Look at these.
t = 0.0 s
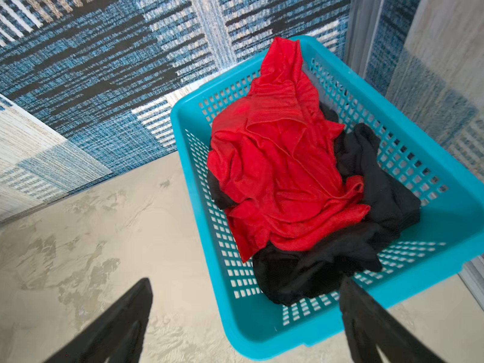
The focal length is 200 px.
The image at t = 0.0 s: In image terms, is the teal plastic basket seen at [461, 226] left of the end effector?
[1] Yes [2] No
2

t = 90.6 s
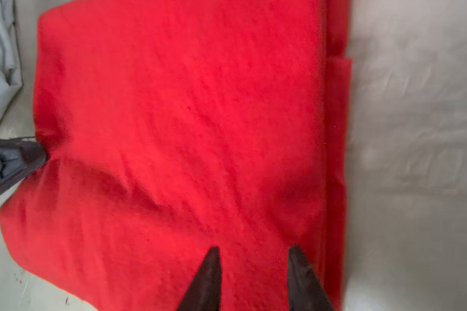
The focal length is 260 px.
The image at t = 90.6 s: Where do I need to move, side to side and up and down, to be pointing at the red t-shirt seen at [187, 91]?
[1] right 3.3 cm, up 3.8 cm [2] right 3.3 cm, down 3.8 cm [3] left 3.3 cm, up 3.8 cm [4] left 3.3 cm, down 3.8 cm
3

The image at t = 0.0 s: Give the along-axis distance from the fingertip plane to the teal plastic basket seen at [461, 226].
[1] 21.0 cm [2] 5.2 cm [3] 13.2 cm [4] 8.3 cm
4

